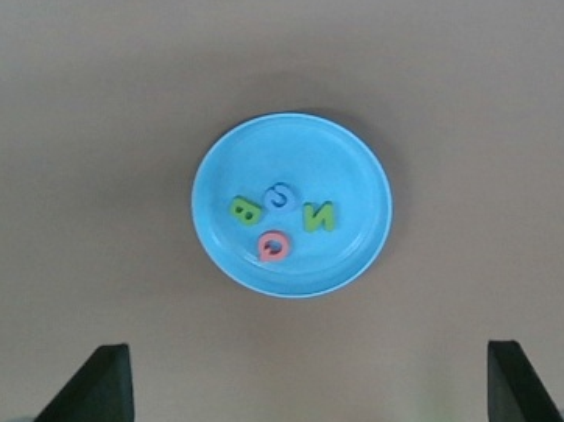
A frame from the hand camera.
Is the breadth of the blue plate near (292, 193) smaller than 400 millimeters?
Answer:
Yes.
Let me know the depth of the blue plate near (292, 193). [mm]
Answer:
Around 613 millimeters.
